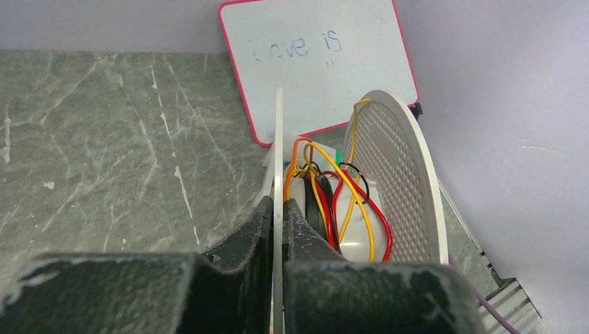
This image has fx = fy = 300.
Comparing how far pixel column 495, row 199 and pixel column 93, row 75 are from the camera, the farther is pixel column 495, row 199.
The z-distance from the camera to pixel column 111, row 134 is 50.6 centimeters.
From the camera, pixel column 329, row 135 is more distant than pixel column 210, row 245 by 21.8 centimeters.
